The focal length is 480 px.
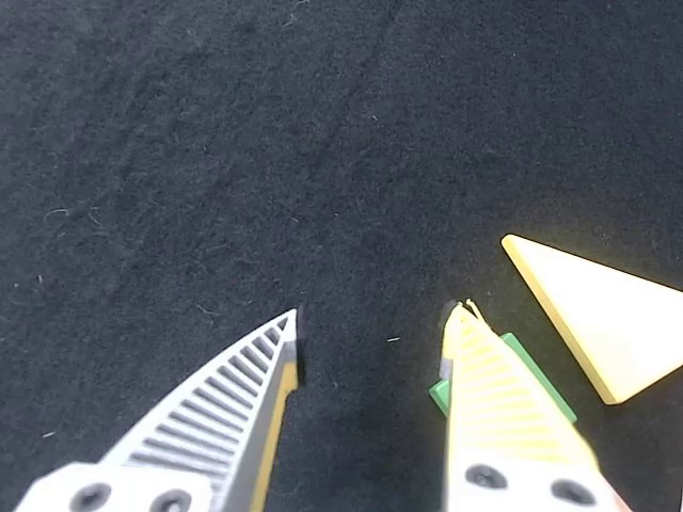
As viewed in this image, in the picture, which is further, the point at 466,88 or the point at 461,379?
the point at 466,88

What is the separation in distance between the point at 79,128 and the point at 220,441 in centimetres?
15.1

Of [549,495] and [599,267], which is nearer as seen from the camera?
[549,495]

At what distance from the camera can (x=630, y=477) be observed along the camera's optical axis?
0.16 m

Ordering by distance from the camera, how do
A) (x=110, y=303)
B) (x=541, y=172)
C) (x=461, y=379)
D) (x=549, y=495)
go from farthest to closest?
(x=541, y=172)
(x=110, y=303)
(x=461, y=379)
(x=549, y=495)

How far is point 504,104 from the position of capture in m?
0.21

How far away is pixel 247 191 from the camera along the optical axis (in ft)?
0.61

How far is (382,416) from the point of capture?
162 millimetres

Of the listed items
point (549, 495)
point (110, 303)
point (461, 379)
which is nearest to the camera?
point (549, 495)

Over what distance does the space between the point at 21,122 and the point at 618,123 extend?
0.24 meters

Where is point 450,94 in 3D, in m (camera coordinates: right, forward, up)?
(0.052, 0.209, 0.067)

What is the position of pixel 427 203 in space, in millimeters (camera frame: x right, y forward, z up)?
(38, 190, 18)

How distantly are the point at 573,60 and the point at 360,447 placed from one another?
191 millimetres

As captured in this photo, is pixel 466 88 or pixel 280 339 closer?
pixel 280 339

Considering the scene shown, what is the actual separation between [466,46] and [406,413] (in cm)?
16.0

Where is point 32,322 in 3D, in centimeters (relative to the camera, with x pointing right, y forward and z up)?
(-9.9, 16.2, -2.4)

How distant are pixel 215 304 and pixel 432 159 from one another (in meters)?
0.10

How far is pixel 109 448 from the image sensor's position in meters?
0.15

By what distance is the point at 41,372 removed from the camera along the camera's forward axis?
0.517ft

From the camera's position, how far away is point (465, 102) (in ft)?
0.68

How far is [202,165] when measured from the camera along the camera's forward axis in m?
0.19

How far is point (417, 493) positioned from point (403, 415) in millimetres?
24

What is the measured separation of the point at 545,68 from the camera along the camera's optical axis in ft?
0.71
